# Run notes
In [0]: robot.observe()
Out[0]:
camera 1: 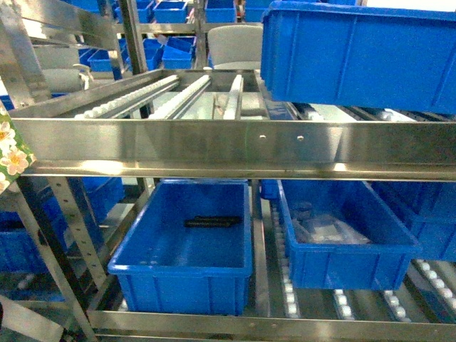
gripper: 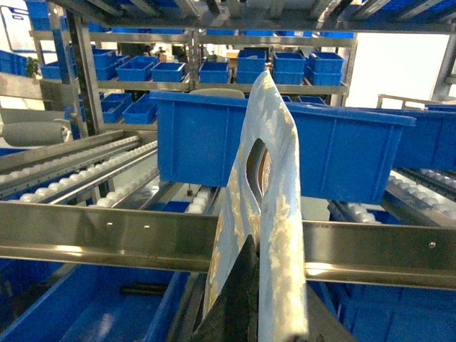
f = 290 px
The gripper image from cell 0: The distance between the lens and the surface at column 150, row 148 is 1.10 m.
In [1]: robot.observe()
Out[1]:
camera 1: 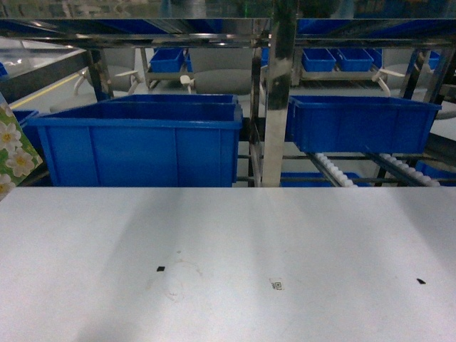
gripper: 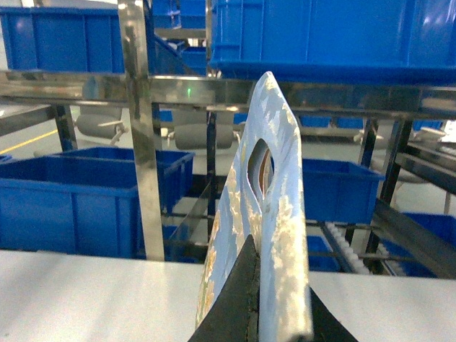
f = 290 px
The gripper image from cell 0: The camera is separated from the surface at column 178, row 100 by 0.53 m.
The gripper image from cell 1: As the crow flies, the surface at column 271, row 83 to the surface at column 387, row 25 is 0.41 m.
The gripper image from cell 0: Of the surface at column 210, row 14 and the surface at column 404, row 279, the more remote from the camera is the surface at column 210, row 14.
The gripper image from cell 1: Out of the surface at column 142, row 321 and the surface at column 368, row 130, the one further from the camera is the surface at column 368, row 130.
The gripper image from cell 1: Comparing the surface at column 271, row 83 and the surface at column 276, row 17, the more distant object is the surface at column 276, row 17.
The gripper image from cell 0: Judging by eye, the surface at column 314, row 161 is 0.54 m from the camera.
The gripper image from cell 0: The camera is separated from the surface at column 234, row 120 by 0.54 m.
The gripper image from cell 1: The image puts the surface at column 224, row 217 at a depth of 0.15 m.
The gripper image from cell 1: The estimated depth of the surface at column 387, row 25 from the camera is 0.41 m.
